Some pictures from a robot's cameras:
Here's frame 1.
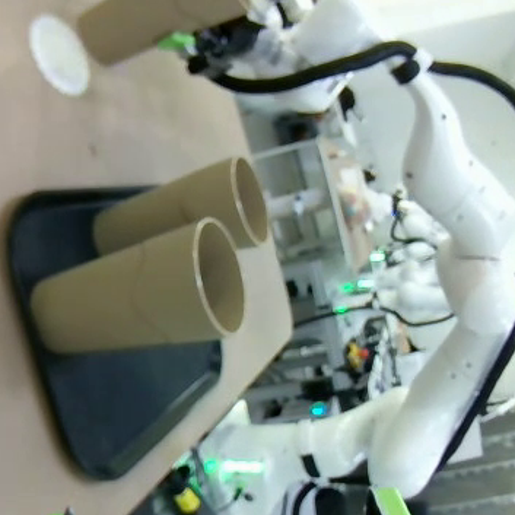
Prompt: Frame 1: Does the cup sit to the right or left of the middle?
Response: left

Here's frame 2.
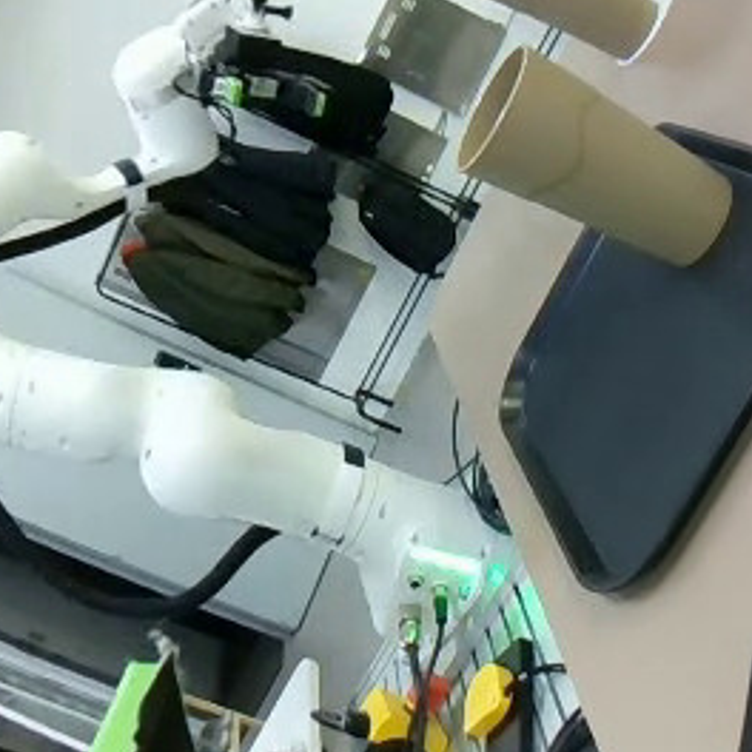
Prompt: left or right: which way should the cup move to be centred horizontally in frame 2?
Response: left

